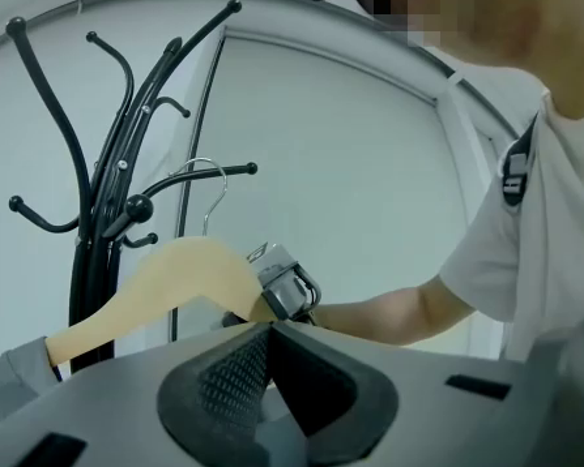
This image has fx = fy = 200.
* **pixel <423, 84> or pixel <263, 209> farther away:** pixel <423, 84>
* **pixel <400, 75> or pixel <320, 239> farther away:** pixel <400, 75>
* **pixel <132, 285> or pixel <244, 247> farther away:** pixel <244, 247>
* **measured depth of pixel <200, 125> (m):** 0.683
